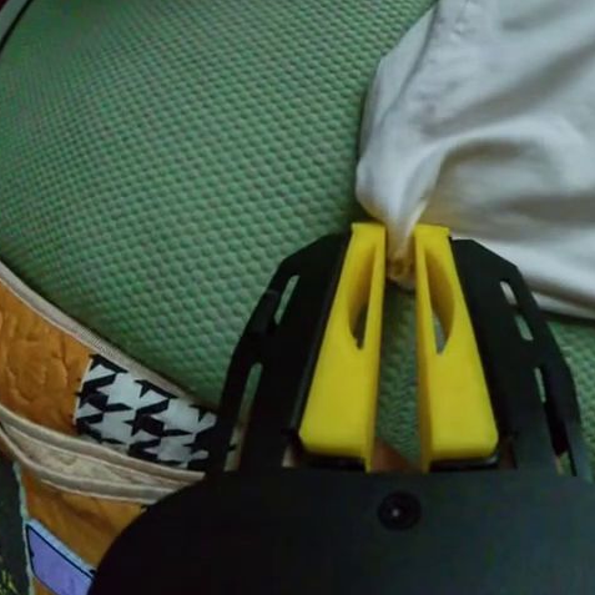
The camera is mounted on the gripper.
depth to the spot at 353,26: 19.9 centimeters
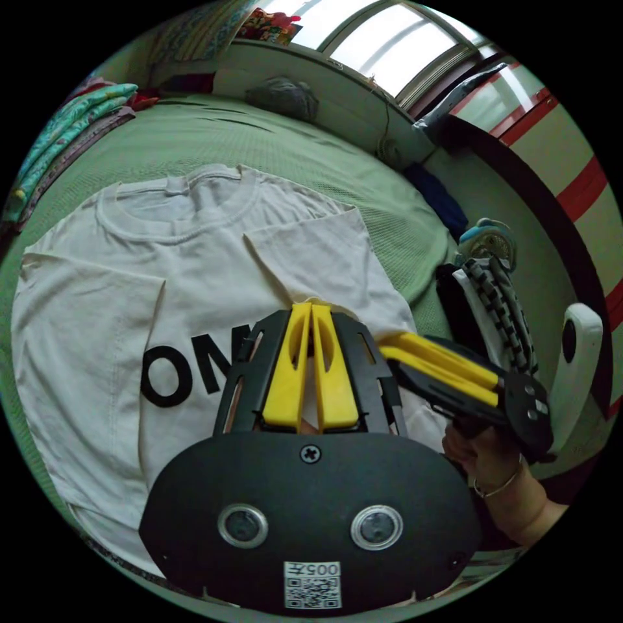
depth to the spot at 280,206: 24.1 centimeters
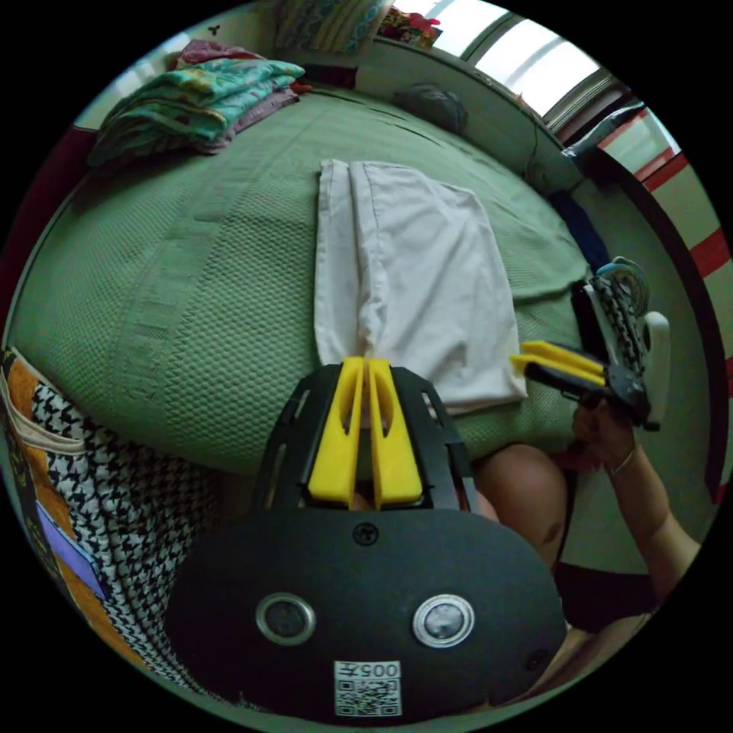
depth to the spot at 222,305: 18.9 centimeters
